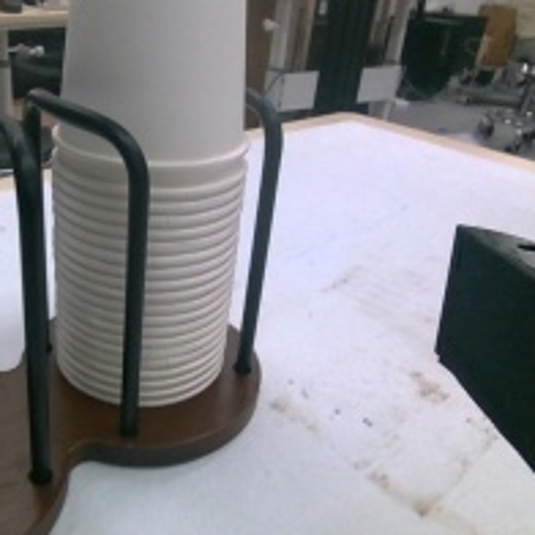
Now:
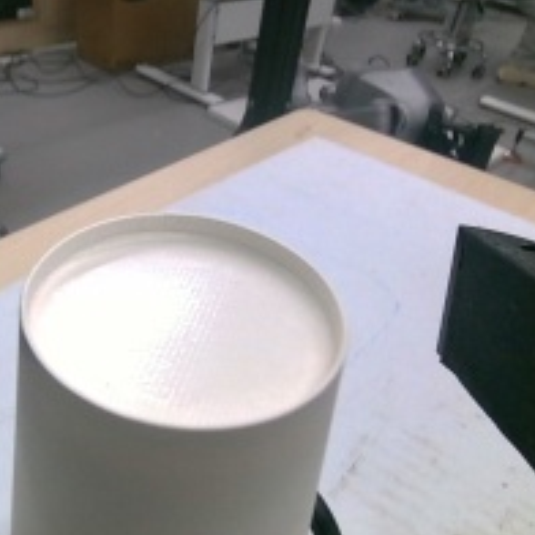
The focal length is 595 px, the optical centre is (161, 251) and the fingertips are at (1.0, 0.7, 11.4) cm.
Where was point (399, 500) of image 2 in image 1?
[382, 299]
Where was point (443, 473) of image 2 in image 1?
[424, 290]
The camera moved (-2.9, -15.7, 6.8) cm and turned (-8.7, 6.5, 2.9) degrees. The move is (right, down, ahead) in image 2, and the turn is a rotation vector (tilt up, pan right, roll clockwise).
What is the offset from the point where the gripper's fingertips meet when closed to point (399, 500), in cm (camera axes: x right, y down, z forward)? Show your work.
Match in image 1: (382, 299)
Lens distortion: small
Corrected for the turn = (382, 299) rotated by (8.7, -6.5, -2.9) degrees = (308, 199)
Parallax in y = 199 − 500 = -301 px
Pixels from centre = 199 − 251 = -52 px
Depth = (focal length × move down − pixels from centre × move ahead) ÷ parallax = (595 × (-15.7) − (-52) × 6.8) ÷ (-301) = (-9341.5 − (-353.6)) ÷ (-301) = -8987.9 ÷ (-301) = 29.9 cm
Right of the camera ≈ 12.1 cm
Down from the camera ≈ 12.7 cm
From the fingertips = (right, down, depth) − fingertips = (12.1, 12.7, 29.9) − (1.0, 0.7, 11.4) = (11.1, 12.0, 18.5) cm
Between the fingers? no
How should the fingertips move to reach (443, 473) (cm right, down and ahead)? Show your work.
Match in image 1: (424, 290)
Lens distortion: small
Corrected for the turn = (424, 290) rotated by (8.7, -6.5, -2.9) degrees = (347, 188)
Parallax in y = 188 − 473 = -285 px
Pixels from centre = 188 − 251 = -63 px
Depth = (focal length × move down − pixels from centre × move ahead) ÷ parallax = (595 × (-15.7) − (-63) × 6.8) ÷ (-285) = (-9341.5 − (-428.4)) ÷ (-285) = -8913.1 ÷ (-285) = 31.3 cm
Right of the camera ≈ 15.0 cm
Down from the camera ≈ 11.8 cm
From the fingertips = (right, down, depth) − fingertips = (15.0, 11.8, 31.3) − (1.0, 0.7, 11.4) = (14.0, 11.1, 19.9) cm
Between the fingers? no
